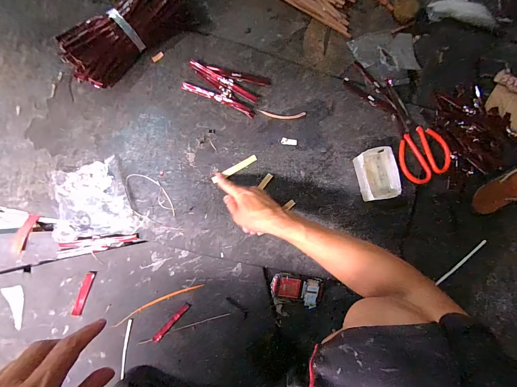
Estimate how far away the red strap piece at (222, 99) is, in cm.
53.5
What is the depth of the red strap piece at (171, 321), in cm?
53.0
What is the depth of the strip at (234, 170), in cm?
53.8
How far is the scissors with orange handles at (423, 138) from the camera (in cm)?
56.9
